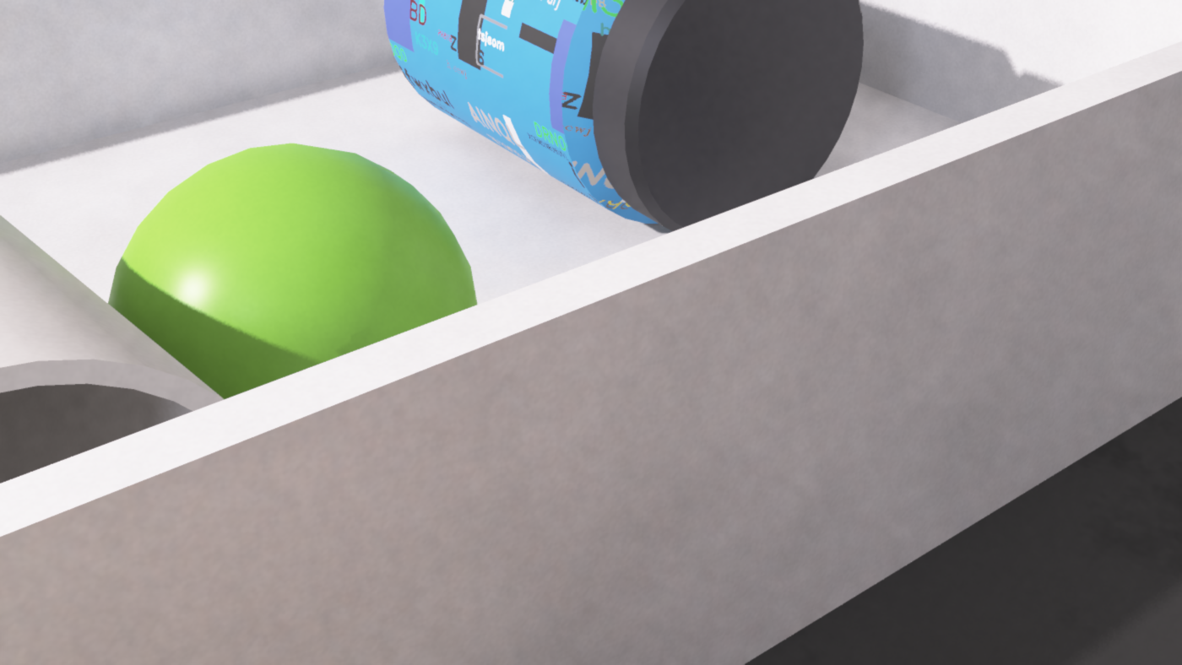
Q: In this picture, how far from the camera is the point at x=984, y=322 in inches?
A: 7.9 inches
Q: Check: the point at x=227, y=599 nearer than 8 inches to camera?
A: yes
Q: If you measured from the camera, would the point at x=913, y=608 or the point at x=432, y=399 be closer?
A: the point at x=432, y=399
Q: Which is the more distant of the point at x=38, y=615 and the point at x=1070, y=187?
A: the point at x=1070, y=187
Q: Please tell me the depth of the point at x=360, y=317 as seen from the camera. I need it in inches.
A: 7.7 inches
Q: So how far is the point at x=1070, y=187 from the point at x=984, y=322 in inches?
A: 1.0 inches
